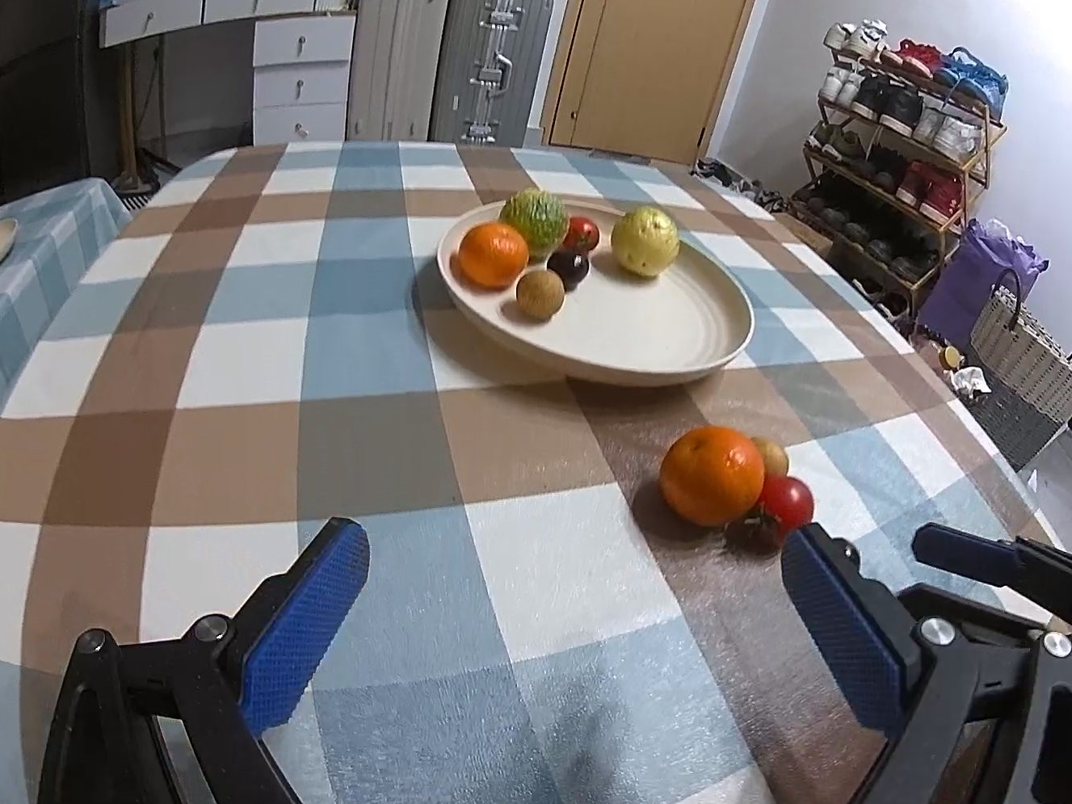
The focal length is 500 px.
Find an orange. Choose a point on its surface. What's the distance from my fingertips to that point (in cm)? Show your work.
Where the fingertips would meet: at (572, 508), depth ≈ 13.1 cm
Orange: at (710, 476), depth ≈ 18.0 cm
Forward = object depth − fingertip depth = 18.0 − 13.1 = 4.9 cm
Right of the fingertips ≈ 5.2 cm
Down from the fingertips ≈ 0.2 cm
Total distance = √(forward² + right² + down²) = √(4.9² + 5.2² + 0.2²) = 7.1 cm
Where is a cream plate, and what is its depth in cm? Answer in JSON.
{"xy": [625, 330], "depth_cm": 29.7}
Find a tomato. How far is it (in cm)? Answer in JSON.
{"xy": [585, 235], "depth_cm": 34.1}
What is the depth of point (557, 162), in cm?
54.6
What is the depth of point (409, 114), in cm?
148.6
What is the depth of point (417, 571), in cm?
16.0
